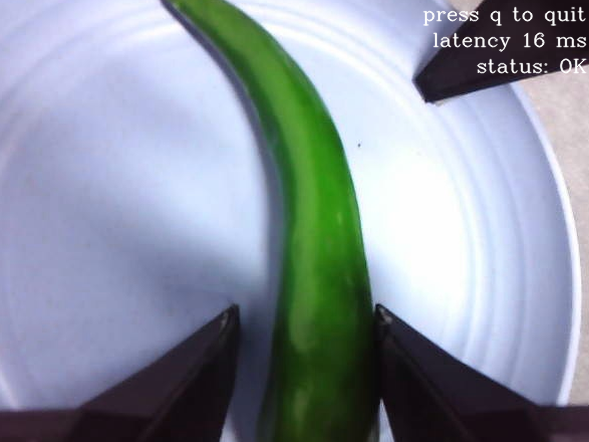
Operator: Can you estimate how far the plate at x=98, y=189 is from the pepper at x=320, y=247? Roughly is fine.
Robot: 7 cm
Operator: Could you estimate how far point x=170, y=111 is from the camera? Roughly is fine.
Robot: 16 cm
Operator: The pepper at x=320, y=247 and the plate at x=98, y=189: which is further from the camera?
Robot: the plate
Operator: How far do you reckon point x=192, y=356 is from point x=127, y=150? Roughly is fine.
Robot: 8 cm
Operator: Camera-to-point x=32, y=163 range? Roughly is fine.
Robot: 14 cm
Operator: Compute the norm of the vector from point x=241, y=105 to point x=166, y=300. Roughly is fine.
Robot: 7 cm
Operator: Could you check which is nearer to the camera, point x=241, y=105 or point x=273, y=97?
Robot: point x=273, y=97
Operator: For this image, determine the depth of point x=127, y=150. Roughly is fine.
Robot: 15 cm
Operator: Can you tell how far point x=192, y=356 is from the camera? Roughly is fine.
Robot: 10 cm
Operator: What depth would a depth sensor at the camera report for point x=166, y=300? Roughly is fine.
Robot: 14 cm
